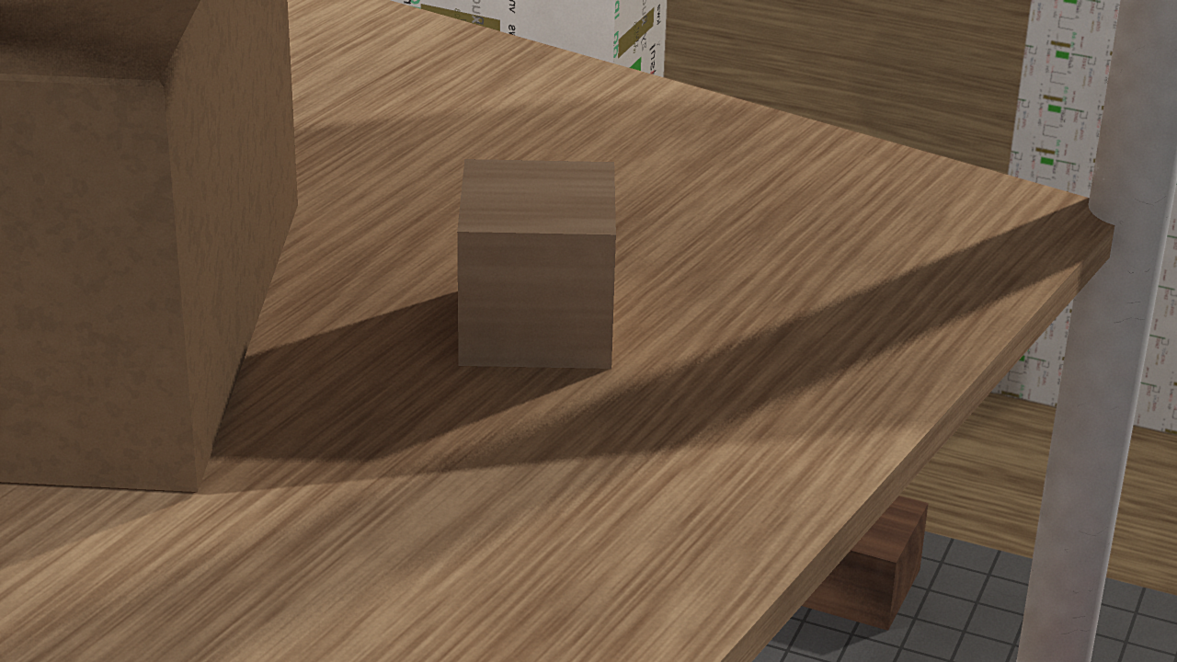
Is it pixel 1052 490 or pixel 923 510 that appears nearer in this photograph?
pixel 1052 490

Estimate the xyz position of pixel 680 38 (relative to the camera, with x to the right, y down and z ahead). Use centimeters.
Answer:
(13.2, -41.8, 320.8)

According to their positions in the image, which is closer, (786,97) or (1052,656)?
(1052,656)

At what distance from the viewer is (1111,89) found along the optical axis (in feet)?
1.571

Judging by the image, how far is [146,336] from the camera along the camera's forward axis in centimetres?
38.0

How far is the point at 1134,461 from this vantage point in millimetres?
2325

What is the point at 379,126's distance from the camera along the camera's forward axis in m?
0.523

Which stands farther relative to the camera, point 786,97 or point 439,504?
point 786,97

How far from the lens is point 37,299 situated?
1.237 feet

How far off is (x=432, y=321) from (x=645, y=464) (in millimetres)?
64

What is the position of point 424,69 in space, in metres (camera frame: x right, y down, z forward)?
(-0.040, -0.064, 0.550)

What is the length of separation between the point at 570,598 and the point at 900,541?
0.294 m

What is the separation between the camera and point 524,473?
405 mm

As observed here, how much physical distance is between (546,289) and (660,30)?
22.8 cm

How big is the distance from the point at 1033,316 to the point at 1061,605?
0.114m

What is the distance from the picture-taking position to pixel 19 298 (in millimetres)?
377

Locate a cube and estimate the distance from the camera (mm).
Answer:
(536,264), 423 mm

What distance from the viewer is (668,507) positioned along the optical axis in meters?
0.397
